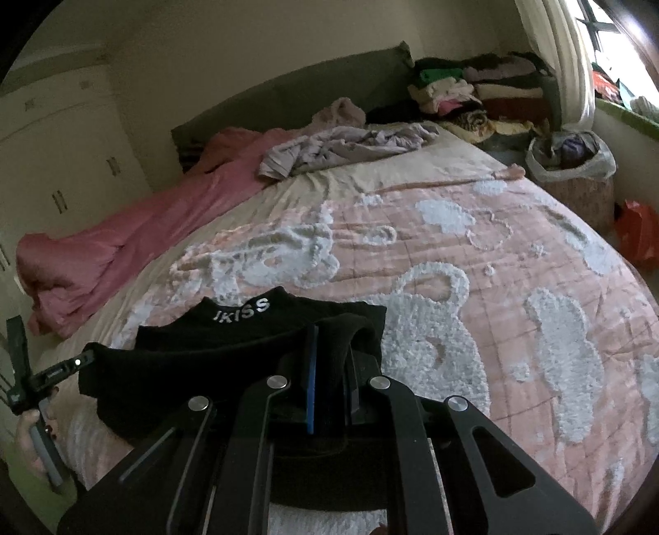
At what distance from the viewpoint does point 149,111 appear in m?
1.74

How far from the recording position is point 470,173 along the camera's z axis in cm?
52.7

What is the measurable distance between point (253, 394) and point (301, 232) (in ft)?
1.44

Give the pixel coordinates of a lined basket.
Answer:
(573, 161)

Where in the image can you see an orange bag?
(639, 235)

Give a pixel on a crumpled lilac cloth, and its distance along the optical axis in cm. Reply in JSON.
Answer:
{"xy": [350, 144], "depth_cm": 82.8}

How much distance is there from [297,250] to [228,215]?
50.3 centimetres

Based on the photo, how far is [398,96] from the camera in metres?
1.50

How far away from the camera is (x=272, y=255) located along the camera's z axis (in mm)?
454

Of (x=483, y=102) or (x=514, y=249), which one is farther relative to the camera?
(x=483, y=102)

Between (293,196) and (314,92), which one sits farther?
(314,92)

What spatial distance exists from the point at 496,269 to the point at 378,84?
1.80m

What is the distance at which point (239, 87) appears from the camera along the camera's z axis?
1.67 m

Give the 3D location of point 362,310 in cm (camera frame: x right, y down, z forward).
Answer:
(3.9, 4.4, 27.3)

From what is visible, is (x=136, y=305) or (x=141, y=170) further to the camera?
(x=141, y=170)

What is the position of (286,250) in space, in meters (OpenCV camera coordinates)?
(-0.075, -0.037, 0.460)

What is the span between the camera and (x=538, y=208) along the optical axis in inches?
13.11

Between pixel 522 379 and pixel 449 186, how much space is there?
46.0 cm

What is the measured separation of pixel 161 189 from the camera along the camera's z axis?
2243mm

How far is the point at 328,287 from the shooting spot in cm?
34.9
